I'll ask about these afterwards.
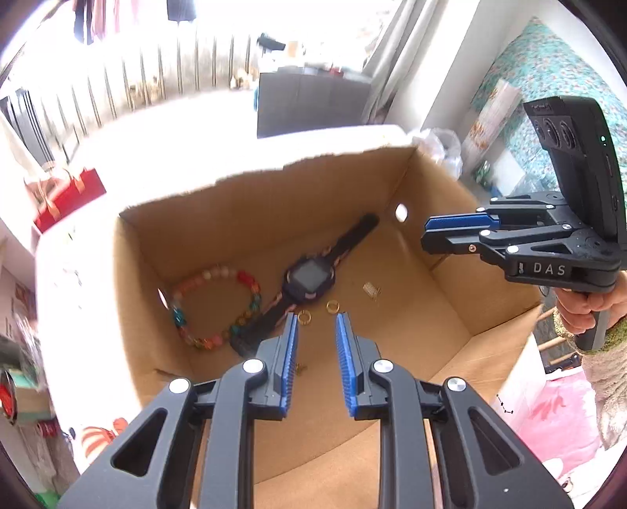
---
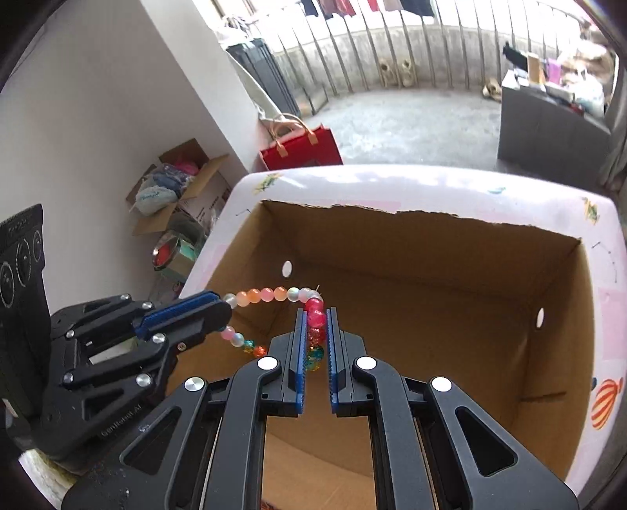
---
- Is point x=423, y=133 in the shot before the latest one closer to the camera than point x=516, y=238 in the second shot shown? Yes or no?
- No
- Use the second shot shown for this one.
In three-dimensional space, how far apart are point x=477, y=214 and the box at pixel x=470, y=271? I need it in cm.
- 11.1 cm
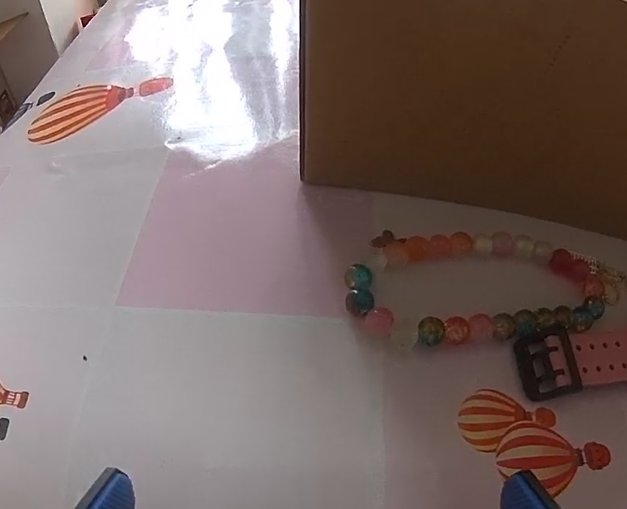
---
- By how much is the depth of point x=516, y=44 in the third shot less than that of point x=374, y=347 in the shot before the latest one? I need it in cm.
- 9.0 cm
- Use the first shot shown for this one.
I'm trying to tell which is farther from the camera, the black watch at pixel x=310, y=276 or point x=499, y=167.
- Point x=499, y=167
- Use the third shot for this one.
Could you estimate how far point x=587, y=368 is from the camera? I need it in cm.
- 14.0 cm
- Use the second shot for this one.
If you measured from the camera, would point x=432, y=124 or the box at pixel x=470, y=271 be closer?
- The box at pixel x=470, y=271
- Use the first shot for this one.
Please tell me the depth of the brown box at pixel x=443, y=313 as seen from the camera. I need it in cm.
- 24.2 cm
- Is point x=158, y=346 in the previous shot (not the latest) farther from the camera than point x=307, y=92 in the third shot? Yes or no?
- No
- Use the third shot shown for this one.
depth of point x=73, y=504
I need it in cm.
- 11.4 cm
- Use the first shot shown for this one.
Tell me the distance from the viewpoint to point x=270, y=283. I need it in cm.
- 22.7 cm
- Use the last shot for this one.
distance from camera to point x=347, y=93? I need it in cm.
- 15.5 cm
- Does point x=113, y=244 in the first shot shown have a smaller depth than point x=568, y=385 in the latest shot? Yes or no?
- Yes
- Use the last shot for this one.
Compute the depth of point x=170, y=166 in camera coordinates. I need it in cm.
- 20.6 cm
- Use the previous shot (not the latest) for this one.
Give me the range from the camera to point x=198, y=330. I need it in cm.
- 10.2 cm
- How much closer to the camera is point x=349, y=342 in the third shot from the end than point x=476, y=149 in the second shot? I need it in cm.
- 86.5 cm
